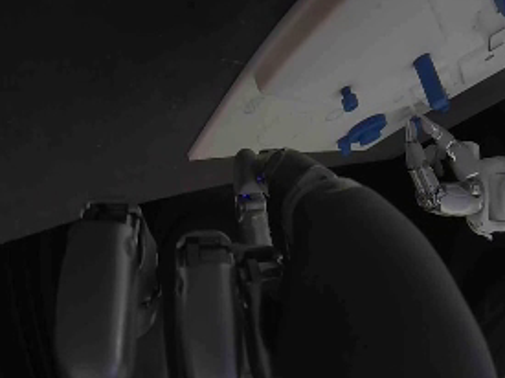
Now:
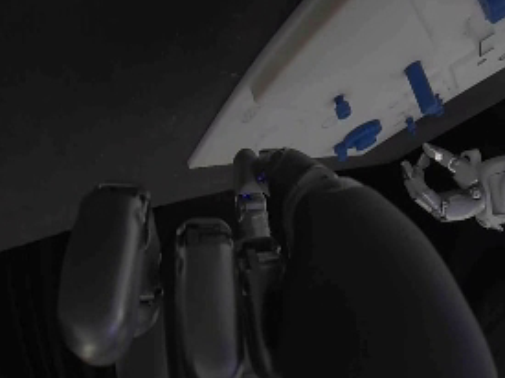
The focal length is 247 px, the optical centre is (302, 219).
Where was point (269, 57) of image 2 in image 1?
[274, 44]
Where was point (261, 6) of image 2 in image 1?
out of view
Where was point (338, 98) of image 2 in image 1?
[345, 89]
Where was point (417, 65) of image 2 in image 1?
[427, 57]
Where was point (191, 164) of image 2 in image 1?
[192, 155]
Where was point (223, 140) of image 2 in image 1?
[224, 131]
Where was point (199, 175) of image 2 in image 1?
[199, 167]
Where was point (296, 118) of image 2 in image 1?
[300, 110]
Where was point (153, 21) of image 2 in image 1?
[152, 2]
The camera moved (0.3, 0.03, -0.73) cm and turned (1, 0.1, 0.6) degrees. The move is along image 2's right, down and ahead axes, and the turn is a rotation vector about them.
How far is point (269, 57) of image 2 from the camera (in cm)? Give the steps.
Match in image 1: (274, 44)
Lens distortion: too large to triangulate
Estimated depth ≈ 14.0 cm
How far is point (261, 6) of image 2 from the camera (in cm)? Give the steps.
Match in image 1: out of view, so can't triangulate
Estimated depth ≈ 11.3 cm
